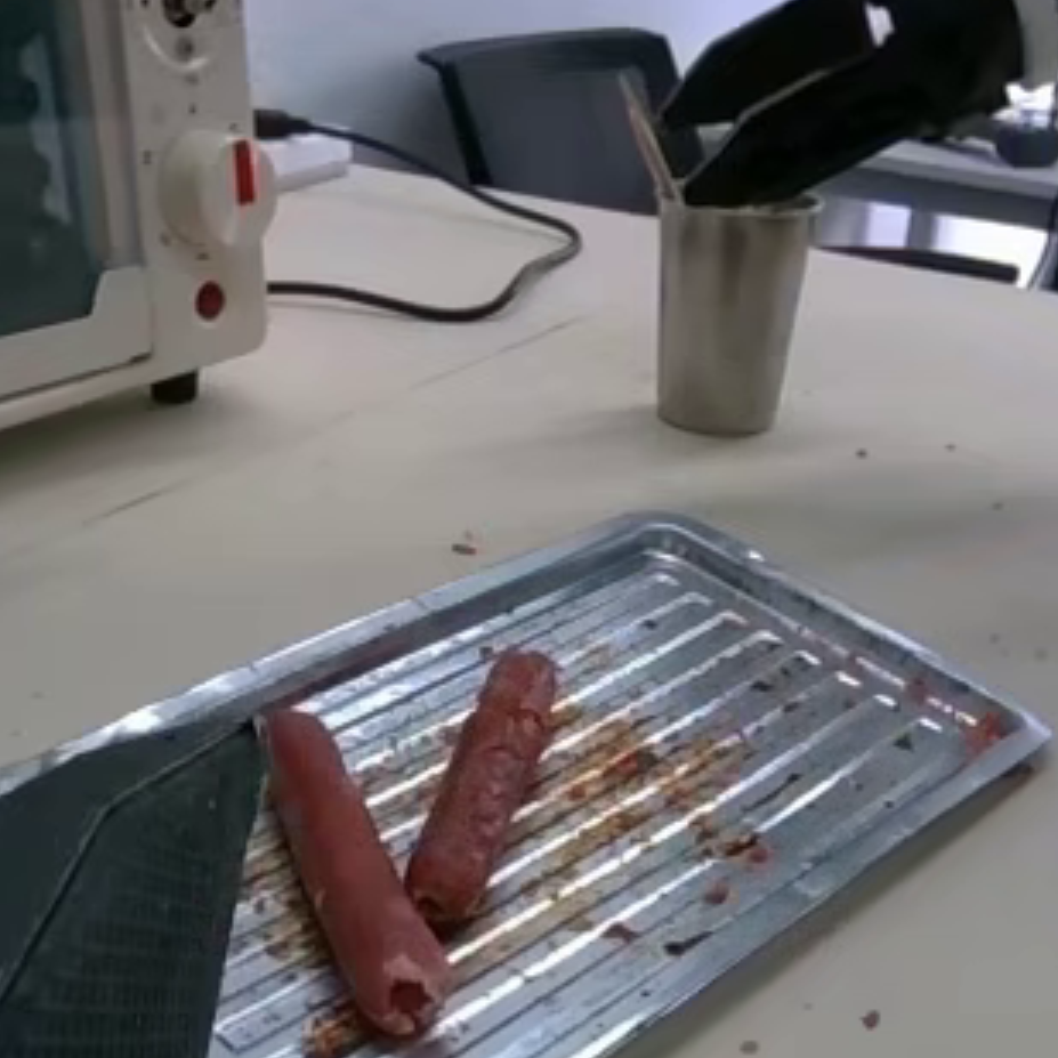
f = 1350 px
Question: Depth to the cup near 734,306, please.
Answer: The cup near 734,306 sits about 49 centimetres away.

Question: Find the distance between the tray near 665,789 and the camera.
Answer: Roughly 30 centimetres from the viewpoint.

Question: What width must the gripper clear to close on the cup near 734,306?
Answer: About 5 centimetres.

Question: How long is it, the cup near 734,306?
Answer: I'd say 9 centimetres.

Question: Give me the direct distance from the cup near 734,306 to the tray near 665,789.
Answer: Close to 25 centimetres.

